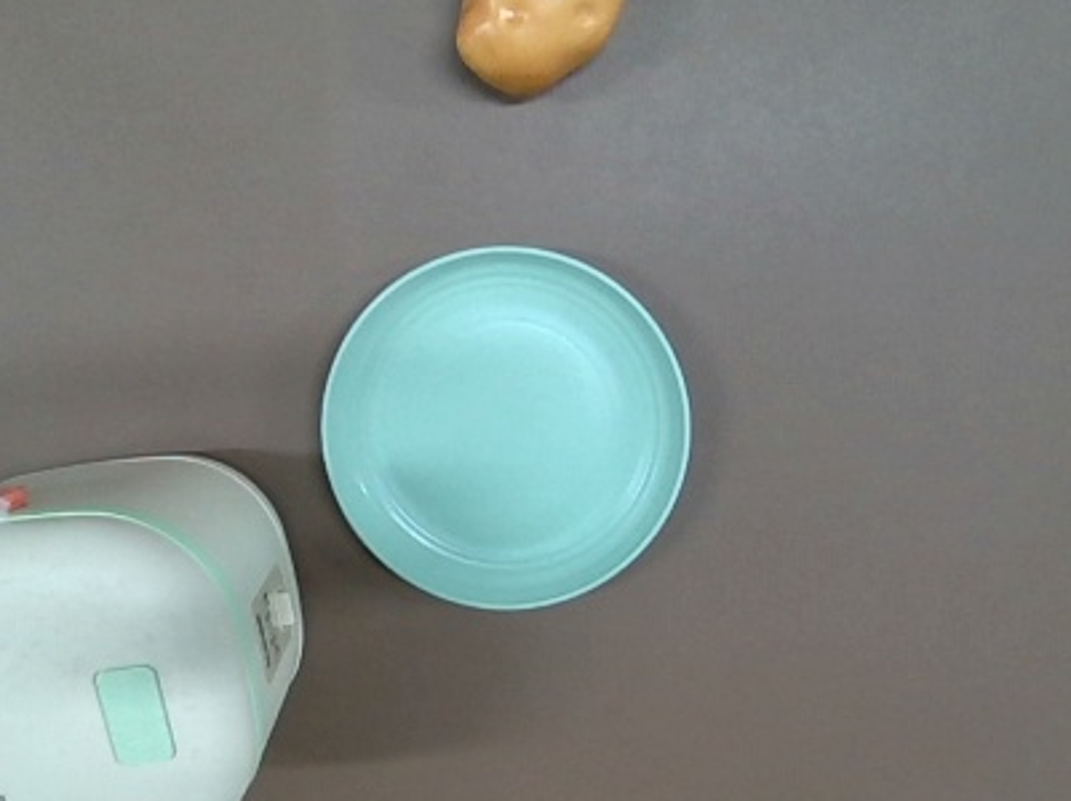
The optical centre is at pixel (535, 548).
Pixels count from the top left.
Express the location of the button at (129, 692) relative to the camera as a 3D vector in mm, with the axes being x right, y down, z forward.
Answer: -168, 60, 426
